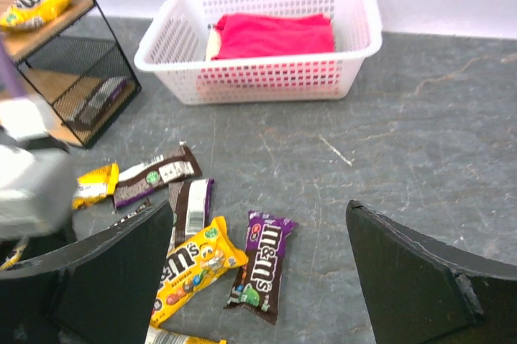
the yellow candy bag near (206, 254) L-R distance from jaws - left 5.8 cm
remaining gripper advance to the yellow candy bag near (206, 254) - 6.2 cm
